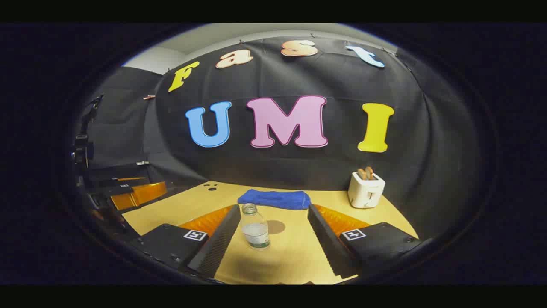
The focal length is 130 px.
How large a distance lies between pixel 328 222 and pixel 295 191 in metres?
0.655

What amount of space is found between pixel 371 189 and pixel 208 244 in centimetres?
59.7

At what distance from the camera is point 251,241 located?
274 millimetres

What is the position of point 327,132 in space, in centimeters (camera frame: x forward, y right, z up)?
(54.7, 24.9, 16.8)

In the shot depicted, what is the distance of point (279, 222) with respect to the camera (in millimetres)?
486

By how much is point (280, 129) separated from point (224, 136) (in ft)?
0.969

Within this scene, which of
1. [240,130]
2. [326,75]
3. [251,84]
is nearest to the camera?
[326,75]

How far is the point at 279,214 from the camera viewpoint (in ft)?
1.793

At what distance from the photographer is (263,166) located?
2.323 ft

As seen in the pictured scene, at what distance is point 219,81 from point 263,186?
761 mm

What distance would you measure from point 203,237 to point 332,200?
665 millimetres

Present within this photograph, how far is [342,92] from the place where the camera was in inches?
16.87

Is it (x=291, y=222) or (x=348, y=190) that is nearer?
(x=291, y=222)

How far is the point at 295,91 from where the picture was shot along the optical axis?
486 millimetres

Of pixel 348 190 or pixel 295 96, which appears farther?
pixel 348 190

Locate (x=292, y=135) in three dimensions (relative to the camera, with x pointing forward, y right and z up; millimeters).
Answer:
(596, 88, 155)

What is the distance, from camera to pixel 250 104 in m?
0.551

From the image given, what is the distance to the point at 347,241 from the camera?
0.197 ft

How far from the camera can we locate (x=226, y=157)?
71.8 centimetres

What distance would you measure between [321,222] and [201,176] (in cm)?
89.1

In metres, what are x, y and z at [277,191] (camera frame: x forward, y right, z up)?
(0.742, 0.024, -0.179)

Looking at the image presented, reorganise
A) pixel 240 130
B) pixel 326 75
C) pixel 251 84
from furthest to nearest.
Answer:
pixel 240 130
pixel 251 84
pixel 326 75

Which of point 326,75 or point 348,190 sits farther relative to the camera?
point 348,190
